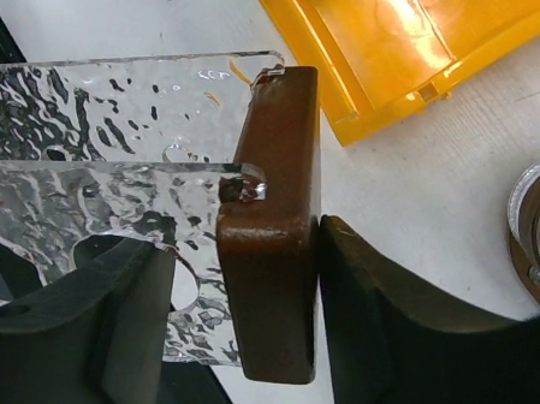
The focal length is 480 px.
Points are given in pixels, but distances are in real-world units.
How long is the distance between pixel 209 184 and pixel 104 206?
0.087 feet

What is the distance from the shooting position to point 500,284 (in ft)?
0.982

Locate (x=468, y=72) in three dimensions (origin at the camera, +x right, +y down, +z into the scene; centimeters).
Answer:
(9.2, -6.0, 21.8)

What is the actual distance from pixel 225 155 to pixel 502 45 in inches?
5.67

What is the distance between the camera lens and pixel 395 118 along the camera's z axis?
0.235 m

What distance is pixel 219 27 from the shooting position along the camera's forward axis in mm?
331

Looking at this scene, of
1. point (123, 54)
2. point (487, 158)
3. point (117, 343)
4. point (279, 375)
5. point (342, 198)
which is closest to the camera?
point (117, 343)

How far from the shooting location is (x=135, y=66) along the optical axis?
14.1cm

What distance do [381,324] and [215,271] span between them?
4.9 cm

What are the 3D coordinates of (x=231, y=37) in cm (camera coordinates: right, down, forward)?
(-2.8, -11.7, 32.9)

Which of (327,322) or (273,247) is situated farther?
(327,322)

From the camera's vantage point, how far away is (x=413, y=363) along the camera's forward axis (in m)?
0.063

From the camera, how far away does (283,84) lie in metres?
0.132

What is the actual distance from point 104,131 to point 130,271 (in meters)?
0.076

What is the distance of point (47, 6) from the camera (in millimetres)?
374

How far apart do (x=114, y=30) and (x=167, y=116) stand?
0.817ft

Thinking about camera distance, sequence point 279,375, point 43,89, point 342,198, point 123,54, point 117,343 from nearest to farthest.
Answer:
1. point 117,343
2. point 279,375
3. point 43,89
4. point 342,198
5. point 123,54

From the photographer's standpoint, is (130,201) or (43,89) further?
(43,89)

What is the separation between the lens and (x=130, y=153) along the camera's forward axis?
0.160 m

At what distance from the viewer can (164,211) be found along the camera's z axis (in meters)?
0.105

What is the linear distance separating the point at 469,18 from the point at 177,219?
0.250 meters

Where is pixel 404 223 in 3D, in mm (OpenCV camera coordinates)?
(87, 13, 311)

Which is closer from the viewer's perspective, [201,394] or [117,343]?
[117,343]
